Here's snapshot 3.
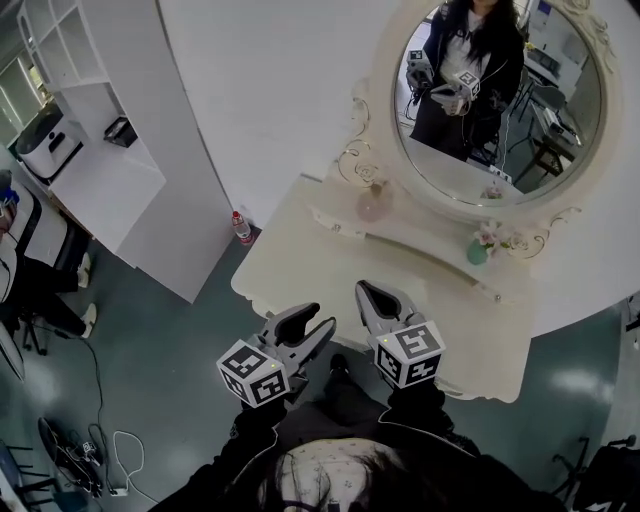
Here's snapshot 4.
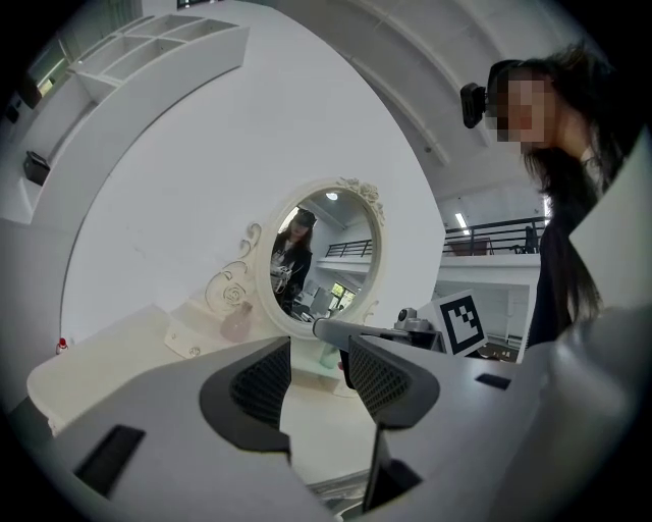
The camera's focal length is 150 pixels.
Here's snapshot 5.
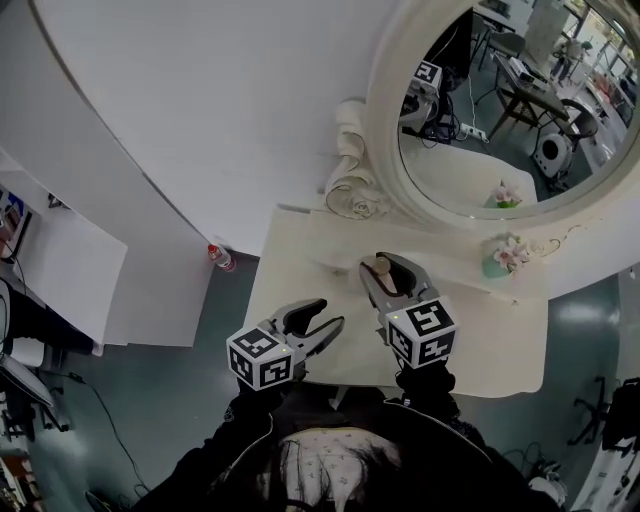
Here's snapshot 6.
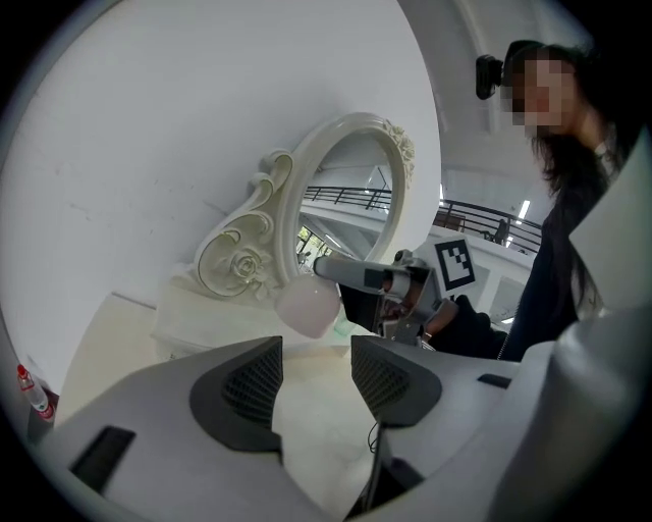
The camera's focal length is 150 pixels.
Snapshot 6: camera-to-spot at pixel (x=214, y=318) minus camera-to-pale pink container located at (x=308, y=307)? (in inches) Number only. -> 2.6
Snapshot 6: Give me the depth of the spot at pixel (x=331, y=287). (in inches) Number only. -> 6.9
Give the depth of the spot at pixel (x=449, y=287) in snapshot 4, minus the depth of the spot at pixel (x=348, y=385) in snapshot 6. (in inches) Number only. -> 88.7
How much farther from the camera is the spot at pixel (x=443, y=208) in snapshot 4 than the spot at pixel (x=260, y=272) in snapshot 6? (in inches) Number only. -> 152.2
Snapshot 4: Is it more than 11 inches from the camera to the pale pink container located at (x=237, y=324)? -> Yes
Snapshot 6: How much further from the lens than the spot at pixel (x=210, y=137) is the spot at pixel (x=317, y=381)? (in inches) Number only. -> 7.3
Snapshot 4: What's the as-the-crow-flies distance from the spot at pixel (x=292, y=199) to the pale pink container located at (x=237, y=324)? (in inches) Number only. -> 17.6
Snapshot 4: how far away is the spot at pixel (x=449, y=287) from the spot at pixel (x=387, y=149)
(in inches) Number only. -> 125.2
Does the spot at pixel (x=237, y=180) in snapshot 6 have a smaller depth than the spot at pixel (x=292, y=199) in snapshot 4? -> Yes
